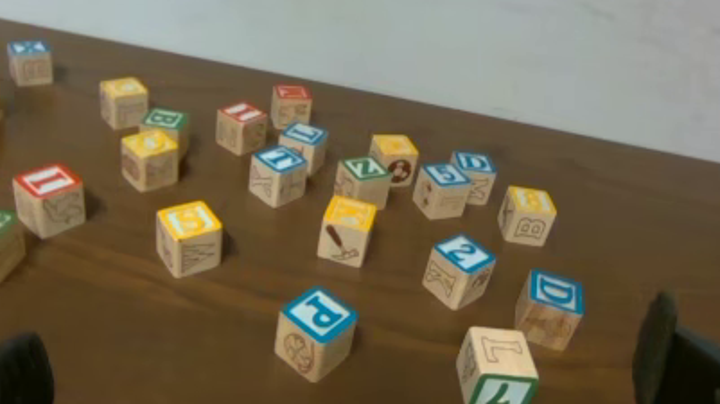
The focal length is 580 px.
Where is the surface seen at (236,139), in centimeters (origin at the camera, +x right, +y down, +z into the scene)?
(-9.9, -5.1, 46.3)

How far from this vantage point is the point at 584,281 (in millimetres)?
419

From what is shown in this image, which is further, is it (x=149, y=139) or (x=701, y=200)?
(x=701, y=200)

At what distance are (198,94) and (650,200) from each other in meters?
0.430

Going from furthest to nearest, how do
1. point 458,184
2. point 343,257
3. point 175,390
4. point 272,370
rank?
point 458,184, point 343,257, point 272,370, point 175,390

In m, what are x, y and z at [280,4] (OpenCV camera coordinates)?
(-0.081, -0.202, 0.582)

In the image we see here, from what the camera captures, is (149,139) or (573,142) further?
(573,142)

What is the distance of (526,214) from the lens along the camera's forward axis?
426mm

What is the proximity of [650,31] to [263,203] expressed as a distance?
41.5cm

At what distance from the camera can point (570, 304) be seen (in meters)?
0.341

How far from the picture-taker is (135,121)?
0.473 metres

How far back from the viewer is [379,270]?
0.385 metres

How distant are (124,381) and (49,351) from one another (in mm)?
43

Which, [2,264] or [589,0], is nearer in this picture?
[2,264]

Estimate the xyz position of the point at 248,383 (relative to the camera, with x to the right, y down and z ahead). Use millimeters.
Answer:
(-56, 91, 296)

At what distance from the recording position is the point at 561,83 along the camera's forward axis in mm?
600

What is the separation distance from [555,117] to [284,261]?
0.378 metres

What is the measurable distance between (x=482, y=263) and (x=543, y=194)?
0.112 metres

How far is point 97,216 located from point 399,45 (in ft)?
1.144

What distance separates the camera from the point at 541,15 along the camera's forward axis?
0.565 m

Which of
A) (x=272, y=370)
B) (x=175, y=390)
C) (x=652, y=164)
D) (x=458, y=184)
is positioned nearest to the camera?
(x=175, y=390)

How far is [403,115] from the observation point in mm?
589

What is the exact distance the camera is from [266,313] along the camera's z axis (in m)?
0.336
